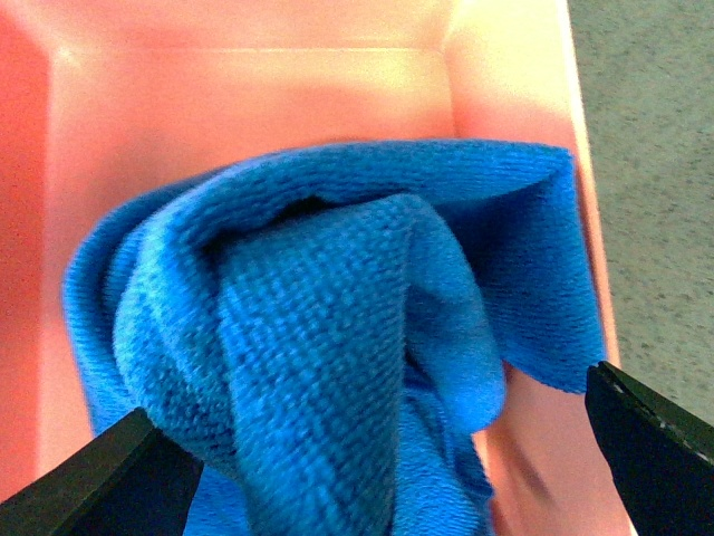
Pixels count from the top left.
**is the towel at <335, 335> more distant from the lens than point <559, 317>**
No

